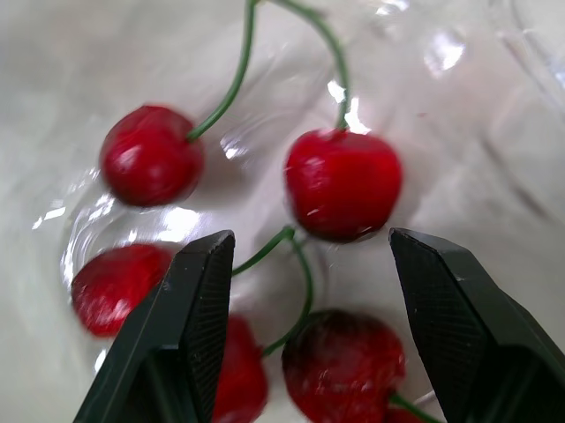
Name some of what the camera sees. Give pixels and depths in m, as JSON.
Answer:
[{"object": "green stem", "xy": [307, 280], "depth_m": 0.107}]

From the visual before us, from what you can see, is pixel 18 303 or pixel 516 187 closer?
pixel 516 187

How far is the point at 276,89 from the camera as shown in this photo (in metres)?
0.108

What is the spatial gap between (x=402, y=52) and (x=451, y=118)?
0.081 ft

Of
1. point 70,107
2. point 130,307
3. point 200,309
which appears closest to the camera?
point 200,309

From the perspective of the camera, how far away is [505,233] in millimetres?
95

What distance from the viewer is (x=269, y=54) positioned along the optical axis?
0.107 m

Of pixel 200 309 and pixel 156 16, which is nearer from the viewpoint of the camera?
pixel 200 309

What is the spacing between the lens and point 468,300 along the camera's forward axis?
6.4 cm

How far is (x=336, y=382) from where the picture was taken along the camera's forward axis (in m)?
0.084

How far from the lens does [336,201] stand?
90mm

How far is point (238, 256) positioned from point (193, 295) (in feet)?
0.152

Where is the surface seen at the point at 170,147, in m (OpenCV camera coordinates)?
(-0.031, -0.018, 0.095)

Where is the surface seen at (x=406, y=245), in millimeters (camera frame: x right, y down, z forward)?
(34, 9, 95)

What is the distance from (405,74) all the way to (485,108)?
0.025m

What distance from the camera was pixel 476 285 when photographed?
6.7 cm

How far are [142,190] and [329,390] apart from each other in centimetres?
7.3

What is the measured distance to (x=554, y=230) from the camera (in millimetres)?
92
